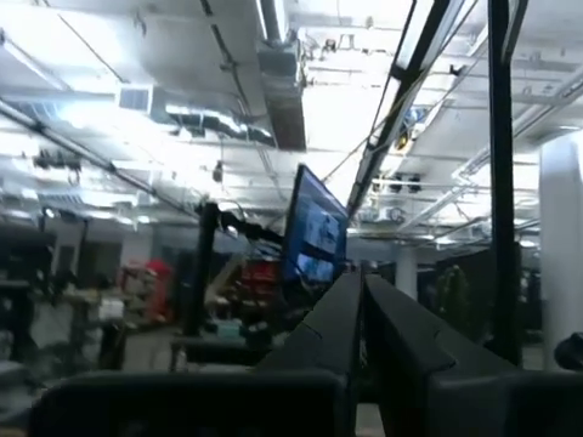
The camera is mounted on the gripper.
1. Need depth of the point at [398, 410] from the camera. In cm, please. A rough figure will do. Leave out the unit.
7
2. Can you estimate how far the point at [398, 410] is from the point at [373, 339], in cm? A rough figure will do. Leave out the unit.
2
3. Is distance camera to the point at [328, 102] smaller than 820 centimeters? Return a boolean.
True
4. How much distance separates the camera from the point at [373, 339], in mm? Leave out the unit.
87
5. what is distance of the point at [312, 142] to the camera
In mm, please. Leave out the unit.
4187
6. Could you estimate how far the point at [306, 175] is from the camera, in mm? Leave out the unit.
1157
